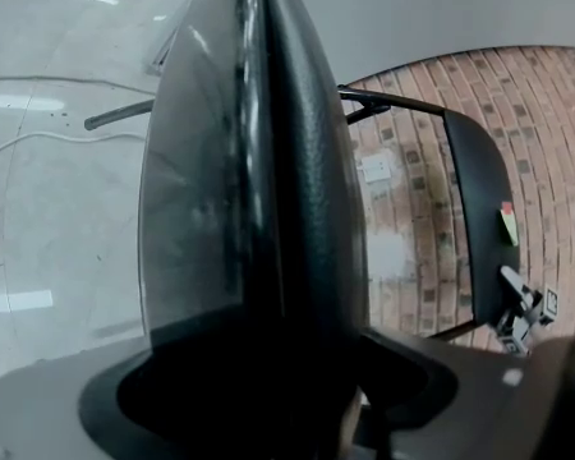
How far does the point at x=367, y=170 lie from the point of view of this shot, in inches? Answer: 24.5 inches
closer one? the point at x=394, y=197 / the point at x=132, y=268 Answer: the point at x=132, y=268
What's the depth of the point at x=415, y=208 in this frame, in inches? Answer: 21.5 inches
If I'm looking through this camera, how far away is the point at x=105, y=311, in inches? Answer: 11.3 inches
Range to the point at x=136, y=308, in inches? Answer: 13.3 inches
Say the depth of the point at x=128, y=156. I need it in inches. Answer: 14.0 inches
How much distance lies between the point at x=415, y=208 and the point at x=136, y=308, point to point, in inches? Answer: 31.6 inches
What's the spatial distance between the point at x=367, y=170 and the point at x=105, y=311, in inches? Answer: 32.4 inches
